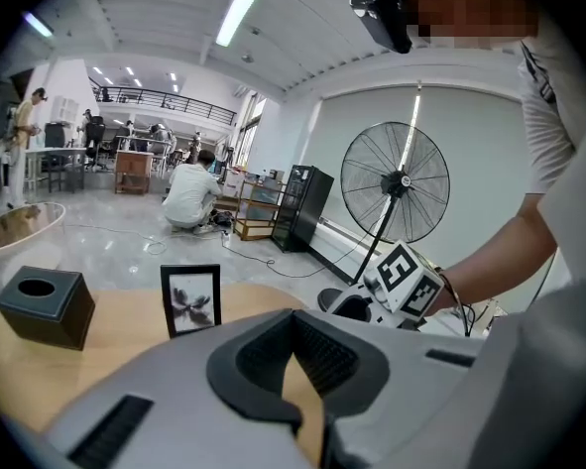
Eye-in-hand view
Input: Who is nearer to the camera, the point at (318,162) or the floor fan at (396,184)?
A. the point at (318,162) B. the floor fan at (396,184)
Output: B. the floor fan at (396,184)
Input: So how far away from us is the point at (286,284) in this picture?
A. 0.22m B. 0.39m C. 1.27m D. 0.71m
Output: C. 1.27m
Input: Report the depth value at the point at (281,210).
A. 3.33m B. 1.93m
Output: B. 1.93m
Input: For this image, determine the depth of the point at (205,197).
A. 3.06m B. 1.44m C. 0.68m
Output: B. 1.44m
